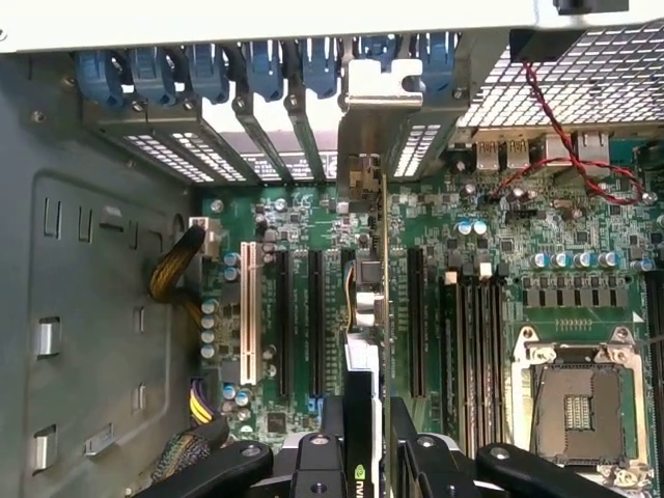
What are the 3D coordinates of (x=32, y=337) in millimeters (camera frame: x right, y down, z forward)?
(-101, 28, 136)

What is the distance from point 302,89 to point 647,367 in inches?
10.09

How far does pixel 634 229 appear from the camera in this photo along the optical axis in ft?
0.82

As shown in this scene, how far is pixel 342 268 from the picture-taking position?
0.840ft

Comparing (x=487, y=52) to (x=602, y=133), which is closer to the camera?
(x=487, y=52)

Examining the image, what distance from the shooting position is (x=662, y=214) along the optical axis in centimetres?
24.9

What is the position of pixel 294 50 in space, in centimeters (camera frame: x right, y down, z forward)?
(-1.3, -7.2, 14.4)

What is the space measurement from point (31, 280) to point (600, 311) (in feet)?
0.95

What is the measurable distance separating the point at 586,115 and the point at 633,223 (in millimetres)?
86

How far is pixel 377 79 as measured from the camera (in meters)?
0.12

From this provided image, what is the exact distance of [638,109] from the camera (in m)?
0.20

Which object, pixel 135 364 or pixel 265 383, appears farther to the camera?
pixel 265 383

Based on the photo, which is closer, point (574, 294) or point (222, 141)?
point (222, 141)

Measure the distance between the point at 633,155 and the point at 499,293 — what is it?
0.12 meters

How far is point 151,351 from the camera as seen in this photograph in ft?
0.71

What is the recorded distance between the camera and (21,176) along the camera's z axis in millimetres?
132

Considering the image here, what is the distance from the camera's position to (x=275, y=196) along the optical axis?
0.27 meters

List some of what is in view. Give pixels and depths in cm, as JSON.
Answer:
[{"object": "empty processor socket", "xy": [576, 406], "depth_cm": 24.3}]
